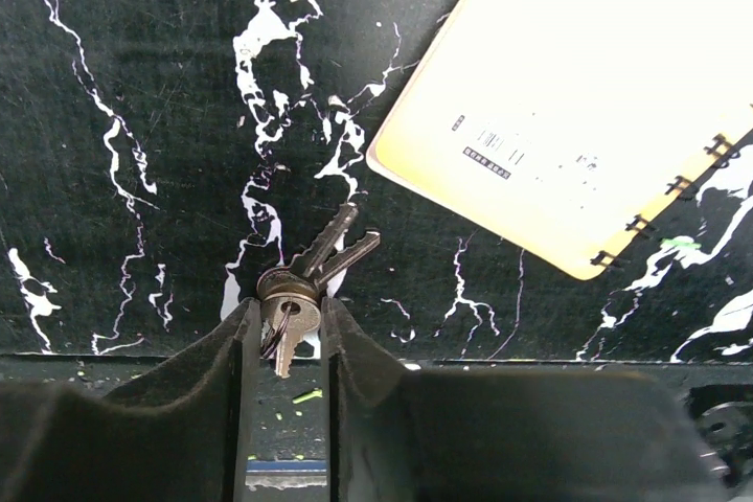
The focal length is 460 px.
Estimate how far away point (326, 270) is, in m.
0.140
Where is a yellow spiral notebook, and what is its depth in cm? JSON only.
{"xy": [572, 107], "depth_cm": 10.8}
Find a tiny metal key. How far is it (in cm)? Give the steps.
Location: (292, 284)
Opposite edges: (262, 344), (356, 207)
Size in the image = sqrt((356 - 262)^2 + (344 - 207)^2) = 166 px
Physical size: about 5.3 cm
Distance from the camera = focal length * physical size / size in the image = 460 * 5.3 / 166 = 14.7 cm
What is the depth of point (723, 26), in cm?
9.9
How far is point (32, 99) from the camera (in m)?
0.113
